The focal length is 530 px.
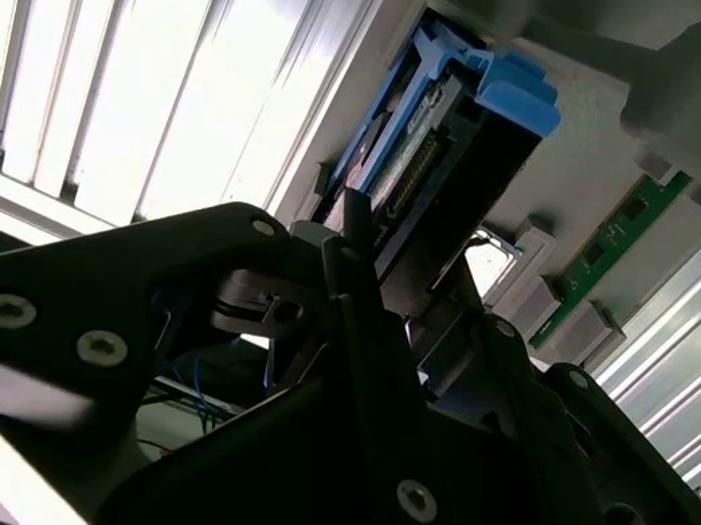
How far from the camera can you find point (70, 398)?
0.204 feet

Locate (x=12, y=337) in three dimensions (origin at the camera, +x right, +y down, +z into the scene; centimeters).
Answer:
(-4.1, 0.9, 6.4)

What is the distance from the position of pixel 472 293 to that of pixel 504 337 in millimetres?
20

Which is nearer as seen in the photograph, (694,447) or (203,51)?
(203,51)

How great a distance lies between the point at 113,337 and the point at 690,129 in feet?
0.417

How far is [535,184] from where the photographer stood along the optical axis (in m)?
0.272

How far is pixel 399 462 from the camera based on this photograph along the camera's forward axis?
0.068 metres

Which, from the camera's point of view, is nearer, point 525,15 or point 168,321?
point 168,321

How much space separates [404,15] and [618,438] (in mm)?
195

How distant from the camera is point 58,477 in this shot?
0.062 meters

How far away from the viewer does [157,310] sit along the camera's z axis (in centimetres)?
9.2

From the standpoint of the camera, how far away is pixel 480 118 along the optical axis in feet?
0.393

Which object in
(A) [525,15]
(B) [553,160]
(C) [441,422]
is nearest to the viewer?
(C) [441,422]

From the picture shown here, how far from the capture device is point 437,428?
0.276 feet

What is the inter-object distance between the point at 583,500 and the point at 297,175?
0.738ft

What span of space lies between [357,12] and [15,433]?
8.99 inches

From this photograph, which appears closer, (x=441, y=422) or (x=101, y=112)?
(x=441, y=422)

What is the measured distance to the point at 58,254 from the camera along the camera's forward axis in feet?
0.262

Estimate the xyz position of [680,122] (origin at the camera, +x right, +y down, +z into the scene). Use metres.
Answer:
(0.075, -0.032, 0.121)

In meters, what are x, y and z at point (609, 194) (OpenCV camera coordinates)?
(0.133, -0.035, 0.273)

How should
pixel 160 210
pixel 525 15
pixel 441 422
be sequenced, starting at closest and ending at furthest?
1. pixel 441 422
2. pixel 525 15
3. pixel 160 210

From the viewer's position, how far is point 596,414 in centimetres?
11.0

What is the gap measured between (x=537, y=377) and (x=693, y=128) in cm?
6.7
